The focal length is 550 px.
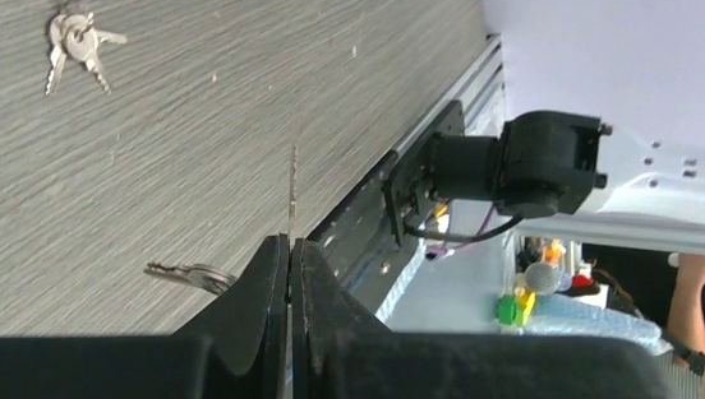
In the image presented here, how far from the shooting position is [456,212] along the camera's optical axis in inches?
24.80

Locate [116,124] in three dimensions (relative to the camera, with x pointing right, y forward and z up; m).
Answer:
(-0.104, 0.232, 0.033)

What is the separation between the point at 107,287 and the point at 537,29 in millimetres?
667

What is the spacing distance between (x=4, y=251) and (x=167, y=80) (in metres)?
0.11

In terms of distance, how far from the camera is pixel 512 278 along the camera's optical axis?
0.94 m

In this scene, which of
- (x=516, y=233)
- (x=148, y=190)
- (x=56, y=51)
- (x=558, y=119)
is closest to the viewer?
(x=56, y=51)

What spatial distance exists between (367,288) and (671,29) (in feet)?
1.66

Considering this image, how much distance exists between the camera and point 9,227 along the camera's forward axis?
0.636ft

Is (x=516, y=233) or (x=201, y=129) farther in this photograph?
(x=516, y=233)

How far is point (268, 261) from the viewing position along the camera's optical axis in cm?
11.4

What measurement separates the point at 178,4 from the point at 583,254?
147.8 centimetres

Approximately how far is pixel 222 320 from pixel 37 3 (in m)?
0.18

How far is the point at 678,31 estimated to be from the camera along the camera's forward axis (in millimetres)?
676

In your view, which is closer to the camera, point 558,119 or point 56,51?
point 56,51

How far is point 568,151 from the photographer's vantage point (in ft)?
1.54

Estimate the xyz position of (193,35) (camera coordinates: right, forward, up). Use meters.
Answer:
(-0.080, 0.269, 0.083)

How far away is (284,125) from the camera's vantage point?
344 mm

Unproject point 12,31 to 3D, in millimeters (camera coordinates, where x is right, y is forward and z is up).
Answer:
(-125, 188, 62)

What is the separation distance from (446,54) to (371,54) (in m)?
0.18

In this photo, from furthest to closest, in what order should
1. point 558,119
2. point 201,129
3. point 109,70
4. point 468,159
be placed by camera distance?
point 468,159
point 558,119
point 201,129
point 109,70

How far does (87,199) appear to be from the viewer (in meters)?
0.22

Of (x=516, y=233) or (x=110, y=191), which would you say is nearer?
(x=110, y=191)

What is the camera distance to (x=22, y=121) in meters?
0.19
